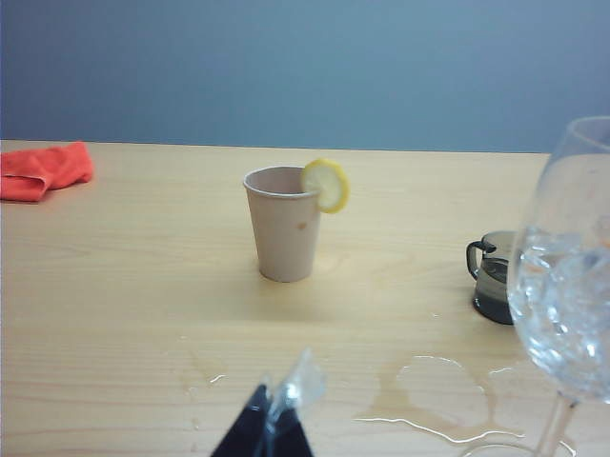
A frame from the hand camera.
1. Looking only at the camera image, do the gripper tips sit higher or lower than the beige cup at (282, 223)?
Lower.
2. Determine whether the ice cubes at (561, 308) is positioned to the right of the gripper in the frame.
Yes.
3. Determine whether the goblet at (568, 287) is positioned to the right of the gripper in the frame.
Yes.
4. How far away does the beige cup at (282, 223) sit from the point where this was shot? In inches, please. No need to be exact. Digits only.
15
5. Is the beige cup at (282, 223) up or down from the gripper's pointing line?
down
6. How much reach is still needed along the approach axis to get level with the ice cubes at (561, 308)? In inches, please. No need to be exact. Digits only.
2
